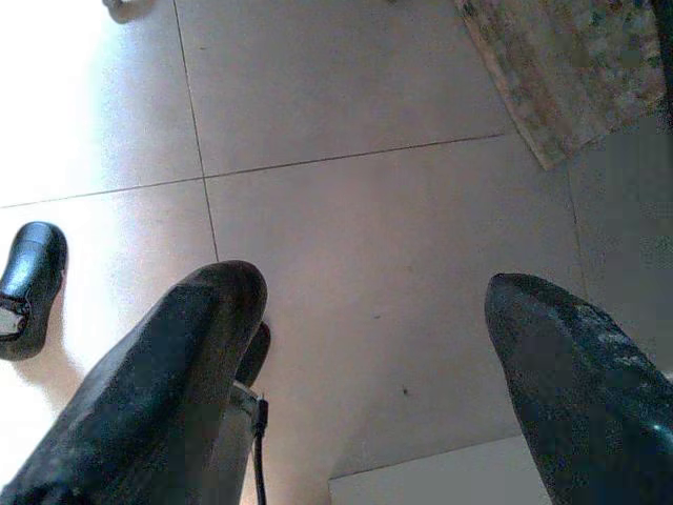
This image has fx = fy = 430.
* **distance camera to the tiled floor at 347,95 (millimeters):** 641
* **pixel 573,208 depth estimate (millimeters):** 708
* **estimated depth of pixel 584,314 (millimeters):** 71
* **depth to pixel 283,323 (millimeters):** 634
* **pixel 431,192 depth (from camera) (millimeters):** 662
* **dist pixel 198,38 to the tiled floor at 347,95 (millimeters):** 231
